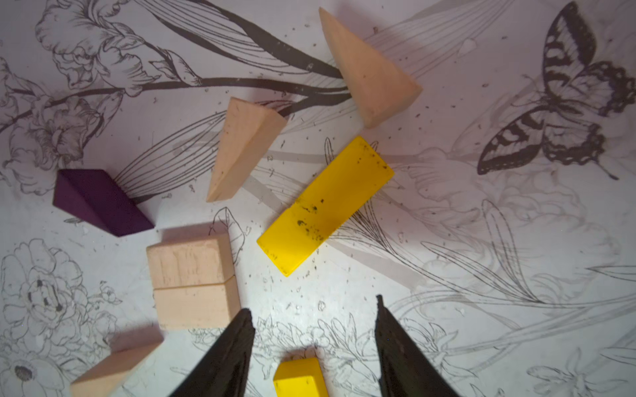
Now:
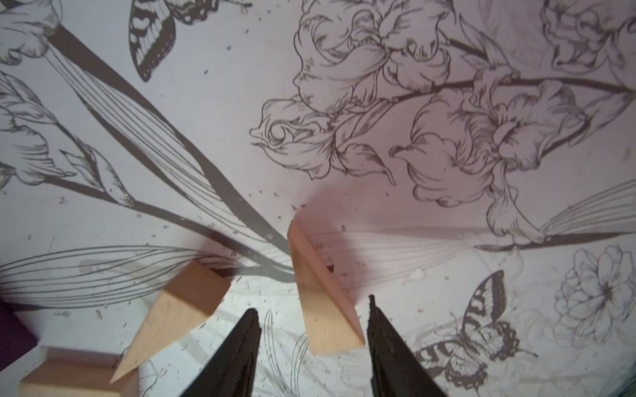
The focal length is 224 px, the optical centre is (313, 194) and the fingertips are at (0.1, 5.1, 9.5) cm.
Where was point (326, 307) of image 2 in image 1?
[370, 61]
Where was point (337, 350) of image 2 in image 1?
[393, 103]
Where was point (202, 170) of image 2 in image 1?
[244, 32]
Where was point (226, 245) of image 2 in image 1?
[276, 89]
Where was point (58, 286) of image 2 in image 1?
[161, 173]
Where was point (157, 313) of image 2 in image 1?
[230, 120]
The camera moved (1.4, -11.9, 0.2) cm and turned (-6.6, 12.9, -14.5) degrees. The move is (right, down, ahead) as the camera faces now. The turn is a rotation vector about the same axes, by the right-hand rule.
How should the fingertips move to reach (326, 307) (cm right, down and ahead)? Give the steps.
In image 1: (370, 61)
Lens distortion: small
With the camera's turn undone = (370, 61) rotated by (6.6, -12.9, 14.5) degrees = (356, 45)
Shift in y = 45 − 307 = -262 px
Pixels from centre = 45 − 194 = -149 px
Depth = (focal length × move down − pixels from centre × move ahead) ÷ shift = (224 × (-11.9) − (-149) × 0.2) ÷ (-262) = (-2665.6 − (-29.8)) ÷ (-262) = -2635.8 ÷ (-262) = 10.1 cm
Right of the camera ≈ 0.6 cm
Down from the camera ≈ 4.8 cm
From the fingertips = (right, down, depth) − fingertips = (0.6, 4.8, 10.1) − (0.1, 5.1, 9.5) = (0.5, -0.3, 0.6) cm
If I closed now, would that point be between the fingertips? maybe
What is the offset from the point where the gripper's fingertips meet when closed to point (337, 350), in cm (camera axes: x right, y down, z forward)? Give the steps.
In image 1: (393, 103)
Lens distortion: small
With the camera's turn undone = (393, 103) rotated by (6.6, -12.9, 14.5) degrees = (365, 95)
Shift in y = 95 − 350 = -255 px
Pixels from centre = 95 − 194 = -99 px
Depth = (focal length × move down − pixels from centre × move ahead) ÷ shift = (224 × (-11.9) − (-99) × 0.2) ÷ (-255) = (-2665.6 − (-19.8)) ÷ (-255) = -2645.8 ÷ (-255) = 10.4 cm
Right of the camera ≈ 1.1 cm
Down from the camera ≈ 6.8 cm
From the fingertips = (right, down, depth) − fingertips = (1.1, 6.8, 10.4) − (0.1, 5.1, 9.5) = (1.0, 1.7, 0.9) cm
If I closed now, would that point be between the fingertips? no
